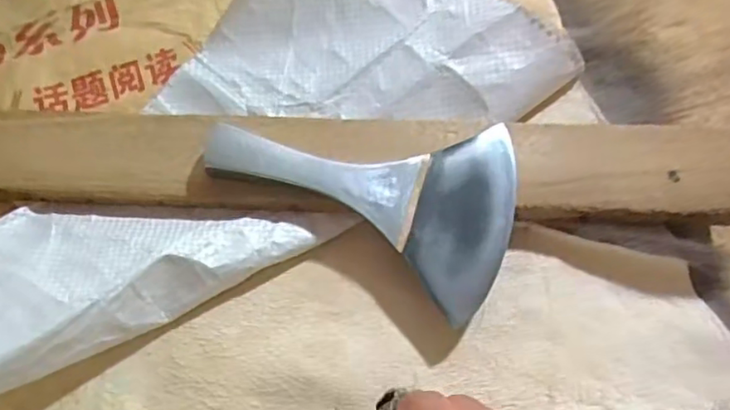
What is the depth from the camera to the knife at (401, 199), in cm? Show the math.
Edge pixels: (215, 125), (485, 300)
Physical size across the line of sight ≈ 14.7 cm
Apparent size = √((485 − 215)² + (300 − 125)²) = 322 px
Focal length ≈ 590 px
Depth = focal length × physical size / apparent size = 590 × 14.7 / 322 = 26.9 cm
